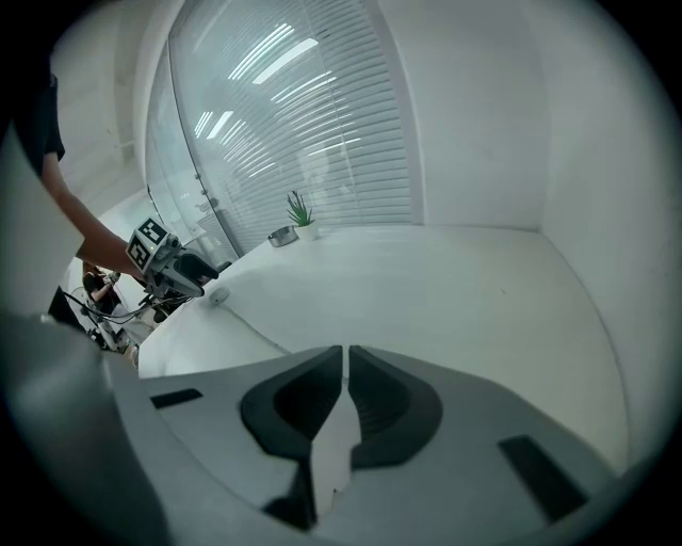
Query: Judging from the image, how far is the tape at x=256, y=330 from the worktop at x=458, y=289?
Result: 29 centimeters
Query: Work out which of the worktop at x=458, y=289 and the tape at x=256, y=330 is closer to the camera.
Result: the worktop
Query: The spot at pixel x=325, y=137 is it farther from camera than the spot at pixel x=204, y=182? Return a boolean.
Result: false
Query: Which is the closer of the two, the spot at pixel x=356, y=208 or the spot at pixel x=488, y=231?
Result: the spot at pixel x=488, y=231
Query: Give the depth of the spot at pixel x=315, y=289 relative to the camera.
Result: 26 centimeters
